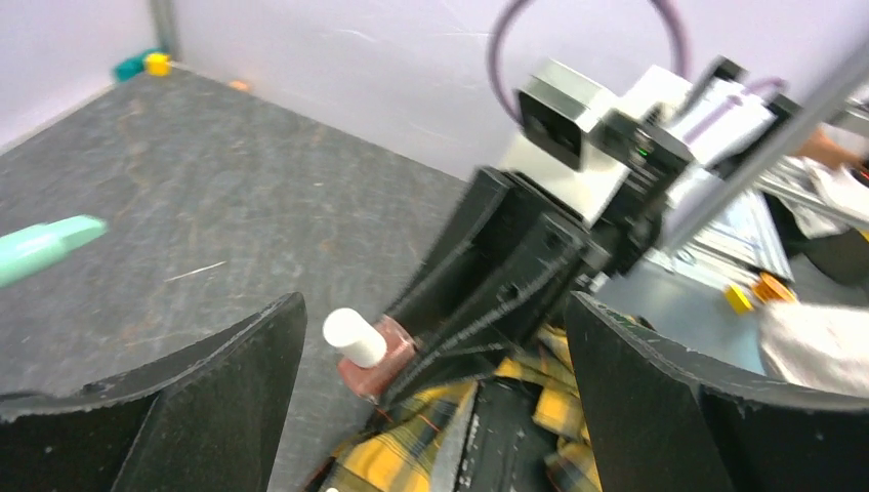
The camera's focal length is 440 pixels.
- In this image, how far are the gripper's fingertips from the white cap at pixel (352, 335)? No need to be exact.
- Around 4cm to the white cap at pixel (352, 335).
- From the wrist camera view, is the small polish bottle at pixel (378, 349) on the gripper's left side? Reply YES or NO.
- YES
